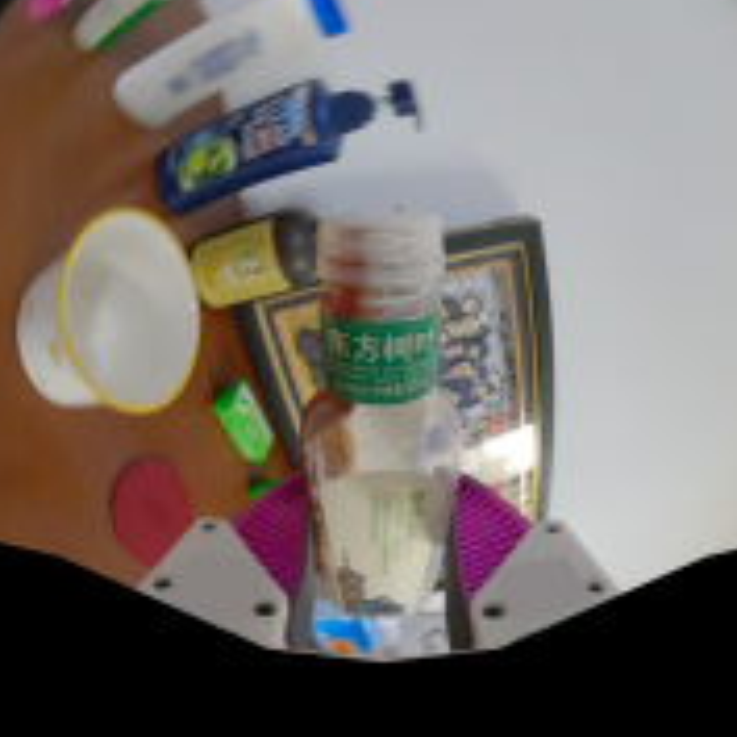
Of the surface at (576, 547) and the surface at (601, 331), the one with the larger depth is the surface at (601, 331).
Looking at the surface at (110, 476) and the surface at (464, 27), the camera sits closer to the surface at (110, 476).
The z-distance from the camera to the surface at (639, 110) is 11 in.
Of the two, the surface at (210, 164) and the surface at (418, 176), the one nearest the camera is the surface at (210, 164).
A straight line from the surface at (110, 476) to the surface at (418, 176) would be 17 in long.
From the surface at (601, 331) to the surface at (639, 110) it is 13 in.
